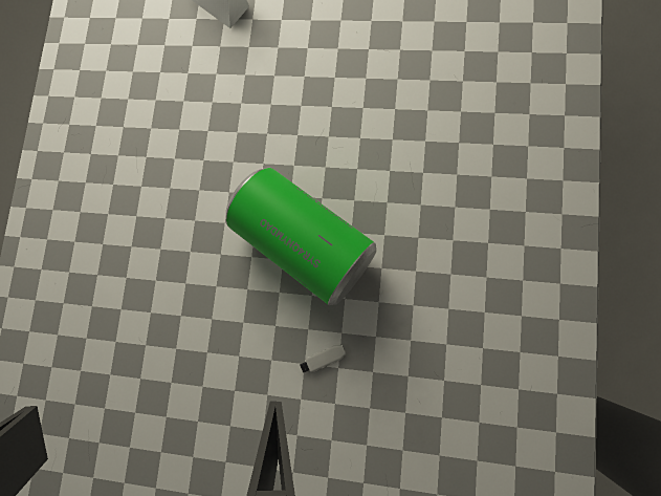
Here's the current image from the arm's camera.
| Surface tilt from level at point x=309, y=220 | 24° |
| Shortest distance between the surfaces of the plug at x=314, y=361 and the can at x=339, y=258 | 1.6 inches |
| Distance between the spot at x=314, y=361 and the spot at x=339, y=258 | 4.3 inches |
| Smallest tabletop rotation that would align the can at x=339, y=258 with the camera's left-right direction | 38° |
